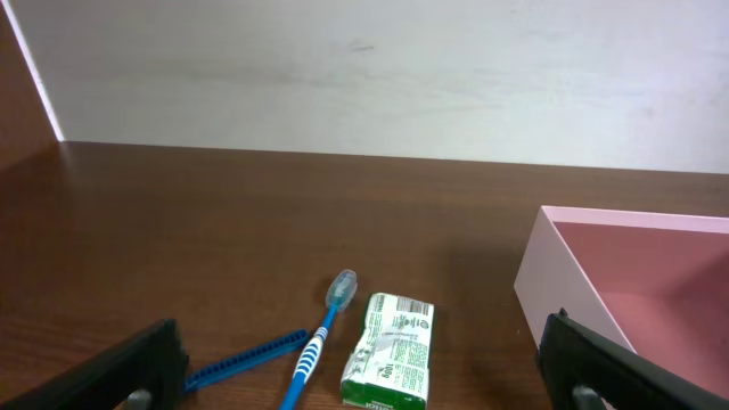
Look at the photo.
Let me know the depth of point x=464, y=40. Measure in mm. A rough figure will do. Answer: 539 millimeters
Let me know the depth of point x=95, y=129. Measure in mm. A rough figure will do. Answer: 631 millimeters
Let me know the depth of point x=680, y=314. Measure in mm. A rough figure will do. Answer: 336 millimeters
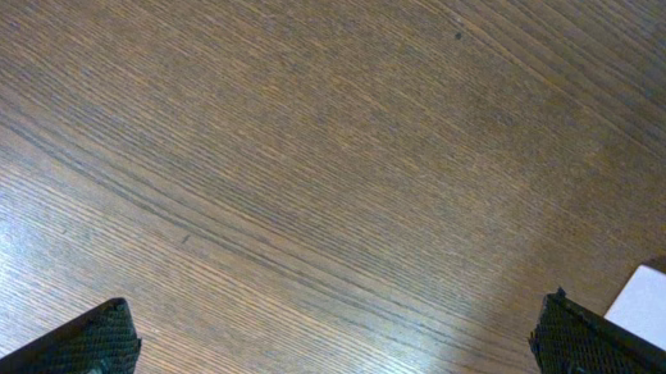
Let me know the depth of point x=137, y=181. Measure in mm. A rough figure will do. Answer: 217 millimeters
Let me know the depth of point x=304, y=192. Measure in mm. A rough figure will do. Answer: 224 millimeters
Let me know the depth of point x=45, y=45. Measure in mm. A rough figure will do. Answer: 203 millimeters
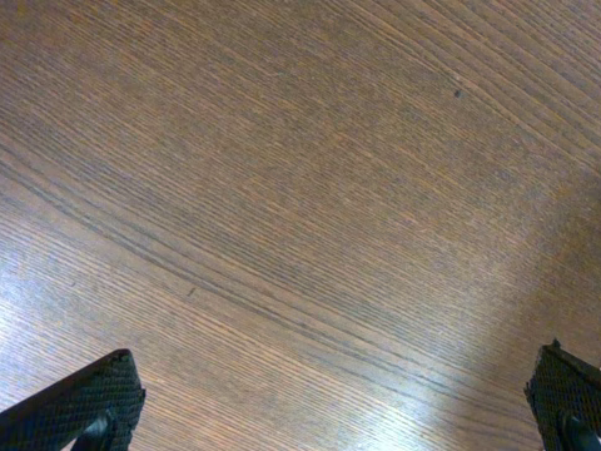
Let me know the depth of point x=202, y=115. Measure in mm. A rough figure will do. Answer: 216 millimeters
Let me know the depth of point x=303, y=82. Measure in mm. A rough figure will do. Answer: 213 millimeters
Let me know the depth of point x=523, y=64. Measure in mm. A rough figure will do. Answer: 209 millimeters
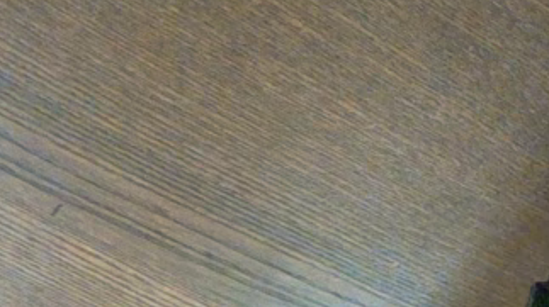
Let me know the depth of point x=126, y=295. Measure in mm. A rough figure will do. Answer: 231 millimeters
Let me know the depth of point x=4, y=66. Measure in mm. A rough figure will do. Answer: 208 millimeters
Let me know the depth of point x=361, y=21. Measure in mm. A rough figure will do. Answer: 219 millimeters
